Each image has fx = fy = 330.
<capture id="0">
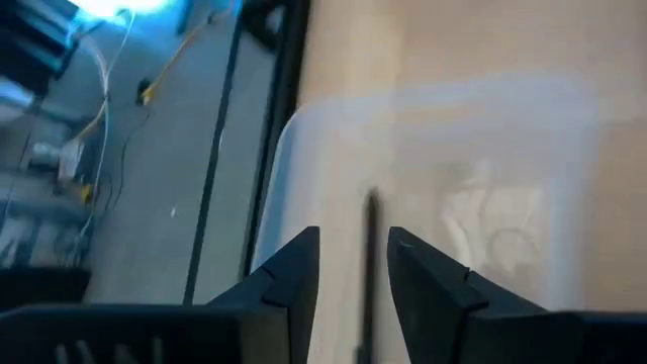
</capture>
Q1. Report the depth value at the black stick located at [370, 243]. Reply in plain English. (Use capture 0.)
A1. The black stick located at [370, 243] sits about 230 millimeters away.

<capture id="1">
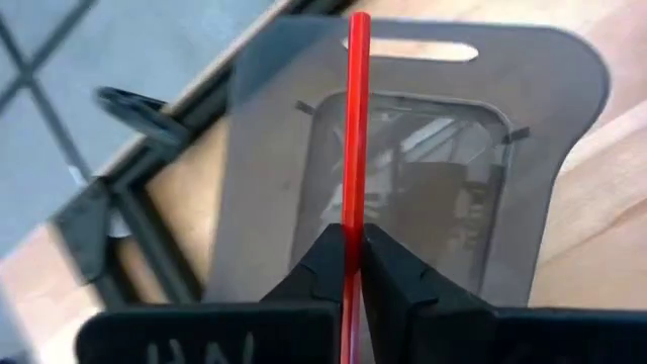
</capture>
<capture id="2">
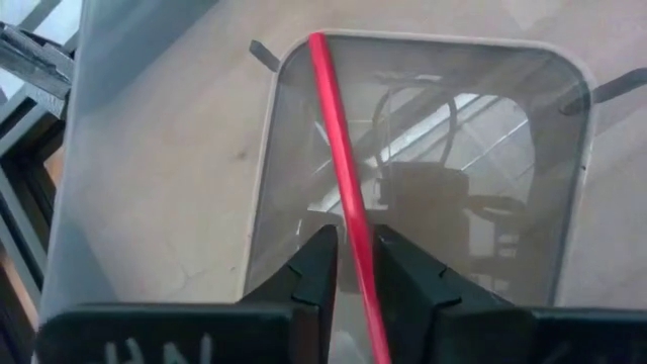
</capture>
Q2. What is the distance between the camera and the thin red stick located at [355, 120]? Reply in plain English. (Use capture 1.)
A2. Around 93 millimeters.

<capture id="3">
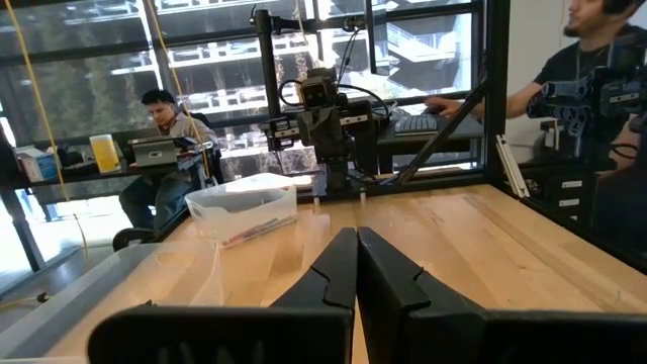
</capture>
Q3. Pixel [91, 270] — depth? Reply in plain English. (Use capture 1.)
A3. 244 millimeters, roughly.

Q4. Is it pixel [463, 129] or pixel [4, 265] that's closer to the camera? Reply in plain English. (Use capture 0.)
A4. Should be pixel [463, 129].

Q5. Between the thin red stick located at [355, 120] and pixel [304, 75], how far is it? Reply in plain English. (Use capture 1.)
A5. I get 141 millimeters.

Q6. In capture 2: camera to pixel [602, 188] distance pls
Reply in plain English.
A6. Somewhere near 118 millimeters.

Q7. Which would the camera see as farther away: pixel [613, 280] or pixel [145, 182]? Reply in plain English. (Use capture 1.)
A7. Pixel [145, 182] is more distant.

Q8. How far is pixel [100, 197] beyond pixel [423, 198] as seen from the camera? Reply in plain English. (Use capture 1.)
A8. 37 millimeters farther.

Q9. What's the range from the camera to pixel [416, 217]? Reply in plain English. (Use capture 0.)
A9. Looks like 218 millimeters.

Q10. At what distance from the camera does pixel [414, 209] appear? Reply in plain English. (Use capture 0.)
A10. Around 219 millimeters.

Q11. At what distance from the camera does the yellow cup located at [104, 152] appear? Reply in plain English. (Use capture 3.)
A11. Its depth is about 1904 millimeters.

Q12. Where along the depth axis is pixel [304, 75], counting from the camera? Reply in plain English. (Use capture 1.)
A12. The camera is 221 millimeters from pixel [304, 75].

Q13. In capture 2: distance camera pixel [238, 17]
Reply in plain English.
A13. The depth is 151 millimeters.

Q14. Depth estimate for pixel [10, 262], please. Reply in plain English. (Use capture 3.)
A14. 2570 millimeters.

